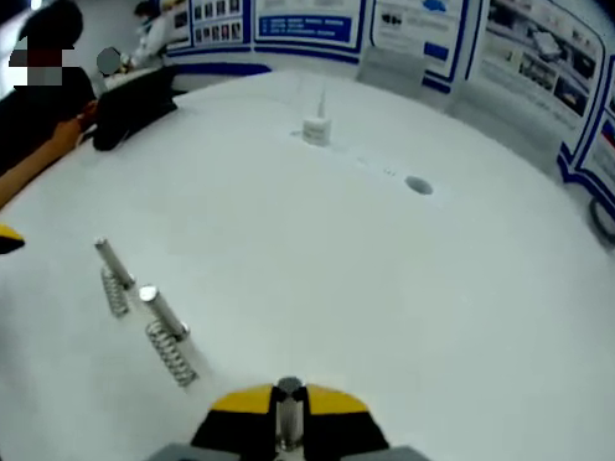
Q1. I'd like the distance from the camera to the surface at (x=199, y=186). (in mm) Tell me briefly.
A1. Depth: 295 mm.

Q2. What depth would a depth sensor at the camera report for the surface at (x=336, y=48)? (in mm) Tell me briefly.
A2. Roughly 1817 mm from the viewpoint.

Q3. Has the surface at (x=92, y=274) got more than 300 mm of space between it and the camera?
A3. no

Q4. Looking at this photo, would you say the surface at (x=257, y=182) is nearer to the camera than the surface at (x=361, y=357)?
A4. no

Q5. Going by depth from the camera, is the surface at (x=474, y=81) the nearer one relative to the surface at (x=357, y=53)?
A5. yes

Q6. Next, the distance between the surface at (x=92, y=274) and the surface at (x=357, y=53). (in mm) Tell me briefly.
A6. It's about 2249 mm.

